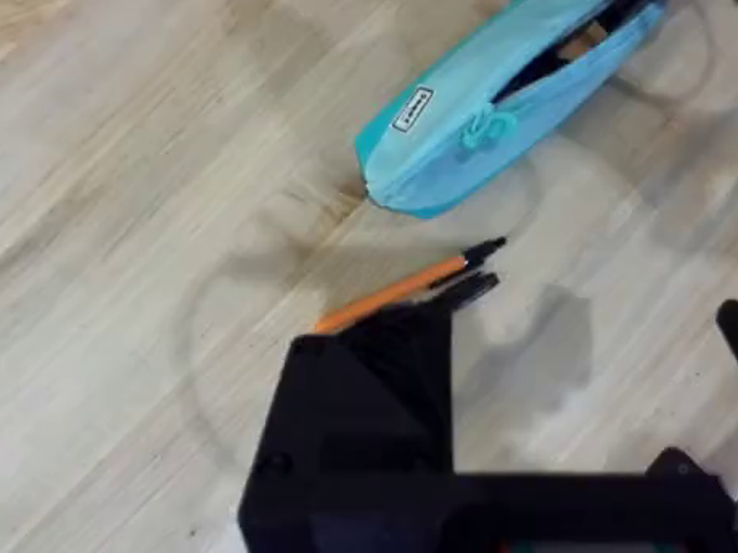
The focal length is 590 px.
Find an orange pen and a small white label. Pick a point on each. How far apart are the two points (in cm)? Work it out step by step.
Orange pen: pixel (431, 277), depth ≈ 40.9 cm
Small white label: pixel (417, 103), depth ≈ 37.2 cm
Difference in the image plane ≈ 11.1 cm
Depth difference = 40.9 - 37.2 = 3.7 cm
Distance = sqrt(difference in the image plane^2 + depth difference^2) = sqrt(11.1^2 + 3.7^2) = 11.7 cm
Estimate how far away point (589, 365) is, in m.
0.43
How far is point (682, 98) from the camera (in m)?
0.46
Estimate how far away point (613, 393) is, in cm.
43.4
